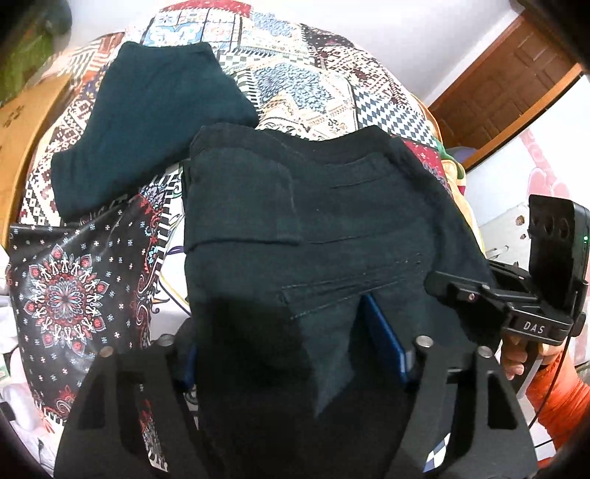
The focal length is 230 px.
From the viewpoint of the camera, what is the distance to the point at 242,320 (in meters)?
0.094

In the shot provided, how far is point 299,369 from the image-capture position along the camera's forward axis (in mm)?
91

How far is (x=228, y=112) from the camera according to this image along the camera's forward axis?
19.5 centimetres

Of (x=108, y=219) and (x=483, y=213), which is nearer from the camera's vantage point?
(x=108, y=219)

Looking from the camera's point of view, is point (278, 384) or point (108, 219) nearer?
point (278, 384)

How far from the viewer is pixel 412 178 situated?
0.166 m

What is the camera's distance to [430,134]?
0.422m

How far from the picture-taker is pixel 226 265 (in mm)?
100

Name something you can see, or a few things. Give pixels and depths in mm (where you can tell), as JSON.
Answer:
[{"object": "patchwork bedspread", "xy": [302, 85], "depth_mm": 262}, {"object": "folded teal garment", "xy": [148, 122], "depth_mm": 197}, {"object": "wooden door", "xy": [516, 85]}]

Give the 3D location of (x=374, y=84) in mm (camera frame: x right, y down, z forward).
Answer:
(180, -350, 409)

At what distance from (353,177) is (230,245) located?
0.105 m

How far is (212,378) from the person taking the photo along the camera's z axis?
7.4 cm

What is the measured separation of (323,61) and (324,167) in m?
0.436

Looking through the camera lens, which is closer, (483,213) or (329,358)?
(329,358)

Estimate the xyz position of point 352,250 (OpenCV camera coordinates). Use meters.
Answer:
(0.034, 0.008, 0.132)

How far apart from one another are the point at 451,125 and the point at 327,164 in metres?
2.331

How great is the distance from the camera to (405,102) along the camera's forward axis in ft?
1.391
